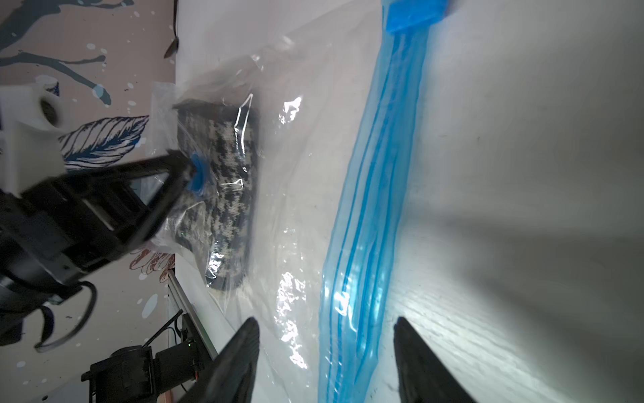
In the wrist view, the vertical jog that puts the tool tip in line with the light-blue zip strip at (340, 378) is 8.4 cm down.
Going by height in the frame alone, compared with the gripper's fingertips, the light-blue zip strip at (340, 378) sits lower.
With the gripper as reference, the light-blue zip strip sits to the right.
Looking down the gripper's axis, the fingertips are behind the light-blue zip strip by 2.5 cm.
